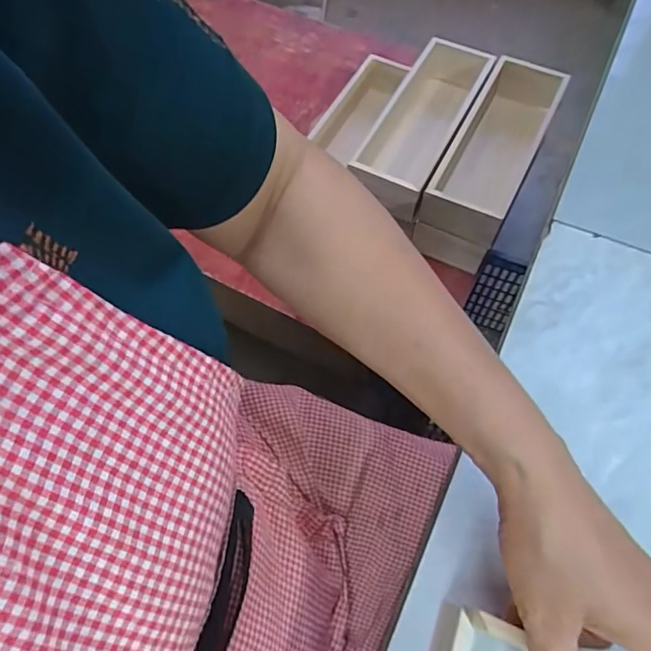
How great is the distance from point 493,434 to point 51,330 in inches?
7.94

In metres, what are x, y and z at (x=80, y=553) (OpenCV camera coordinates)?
(-0.067, 0.062, 0.133)

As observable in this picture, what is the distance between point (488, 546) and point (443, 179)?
452mm

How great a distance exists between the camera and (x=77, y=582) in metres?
0.133

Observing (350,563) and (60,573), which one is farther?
(350,563)

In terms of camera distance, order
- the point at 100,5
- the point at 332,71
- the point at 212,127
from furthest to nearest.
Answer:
1. the point at 332,71
2. the point at 212,127
3. the point at 100,5

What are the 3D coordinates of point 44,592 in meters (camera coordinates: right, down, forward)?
(-0.072, 0.068, 0.126)

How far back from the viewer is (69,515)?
131mm

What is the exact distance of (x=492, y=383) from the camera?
25.5 centimetres

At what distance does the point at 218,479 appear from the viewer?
17.3 cm

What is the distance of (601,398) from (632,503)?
75mm

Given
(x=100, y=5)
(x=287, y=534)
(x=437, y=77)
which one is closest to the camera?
(x=100, y=5)

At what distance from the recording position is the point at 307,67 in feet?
3.057

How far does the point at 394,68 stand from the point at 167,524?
0.825m

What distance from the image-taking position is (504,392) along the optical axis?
0.835ft

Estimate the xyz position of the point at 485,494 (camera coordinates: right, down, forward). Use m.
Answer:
(0.110, 0.117, 0.340)

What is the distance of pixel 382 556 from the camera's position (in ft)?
1.363

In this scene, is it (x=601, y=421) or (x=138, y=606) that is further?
(x=601, y=421)

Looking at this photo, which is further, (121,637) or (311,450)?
(311,450)

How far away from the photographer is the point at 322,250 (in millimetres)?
267

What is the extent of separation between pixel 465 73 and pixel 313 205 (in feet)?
2.043

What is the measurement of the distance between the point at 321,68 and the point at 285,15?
0.162 meters

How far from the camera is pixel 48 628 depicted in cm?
12.6
